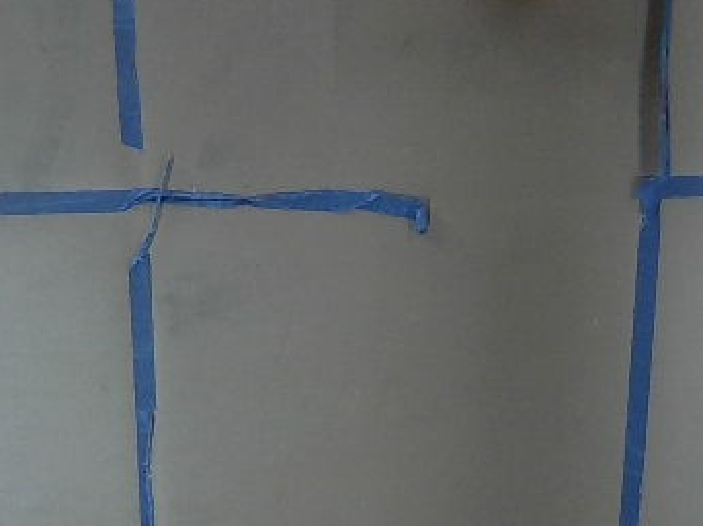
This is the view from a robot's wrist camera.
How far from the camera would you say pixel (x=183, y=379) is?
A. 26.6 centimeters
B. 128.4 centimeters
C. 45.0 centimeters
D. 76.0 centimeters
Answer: C
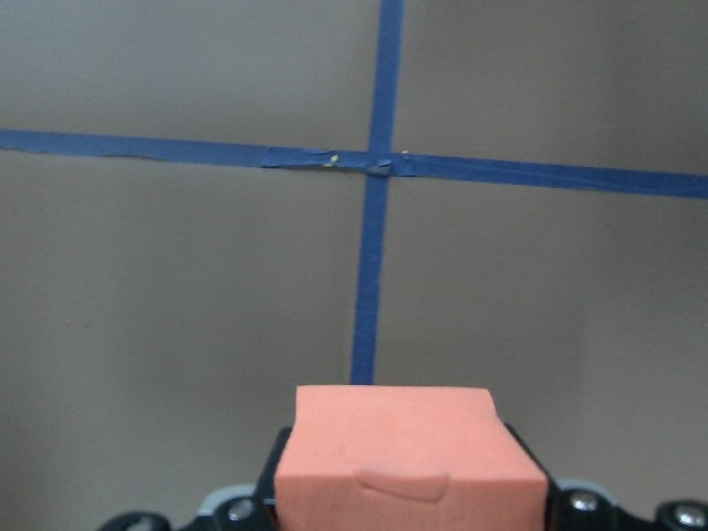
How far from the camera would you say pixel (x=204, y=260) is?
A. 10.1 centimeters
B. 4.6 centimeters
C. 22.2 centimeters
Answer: C
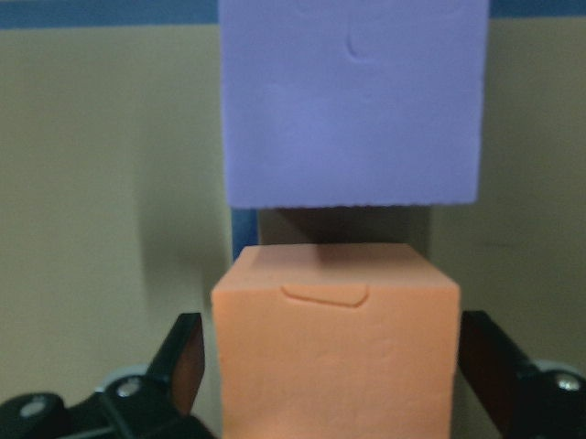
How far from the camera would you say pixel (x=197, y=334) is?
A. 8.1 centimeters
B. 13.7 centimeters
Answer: B
